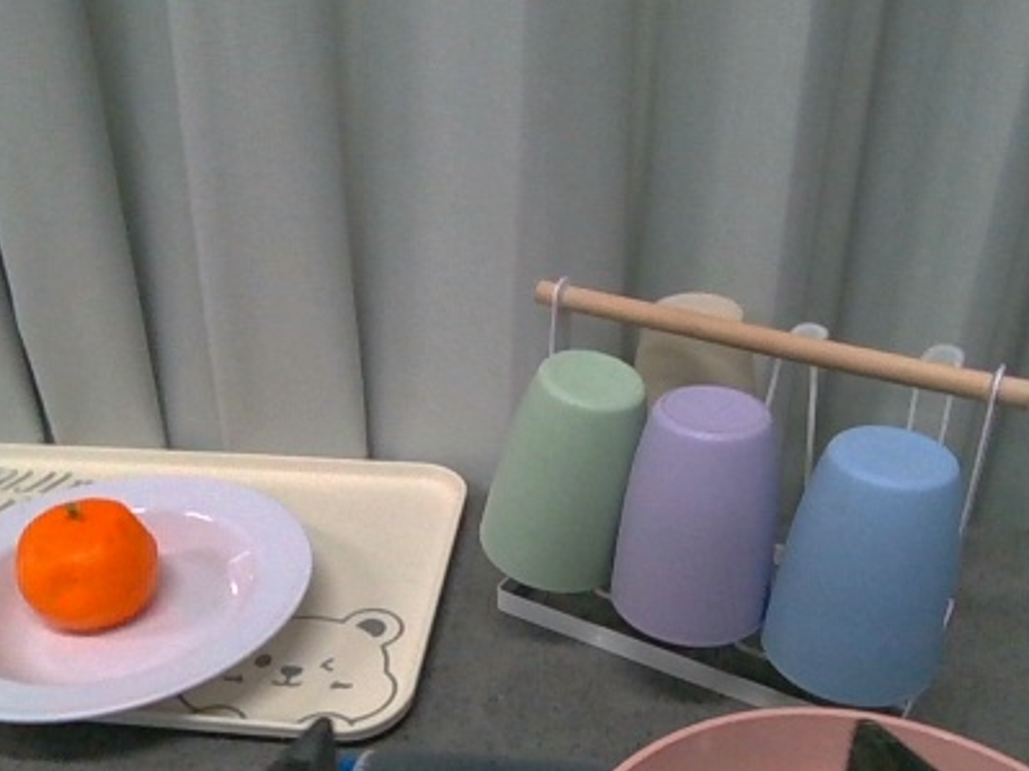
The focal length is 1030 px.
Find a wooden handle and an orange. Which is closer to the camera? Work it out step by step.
Wooden handle: at (829, 354), depth ≈ 49.4 cm
Orange: at (88, 560), depth ≈ 54.8 cm
Compare the depths: 49.4 < 54.8
Answer: wooden handle
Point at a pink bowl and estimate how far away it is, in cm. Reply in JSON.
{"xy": [764, 761], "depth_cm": 38.0}
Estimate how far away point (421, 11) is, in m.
0.561
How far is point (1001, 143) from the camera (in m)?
0.560
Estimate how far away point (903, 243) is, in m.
0.627
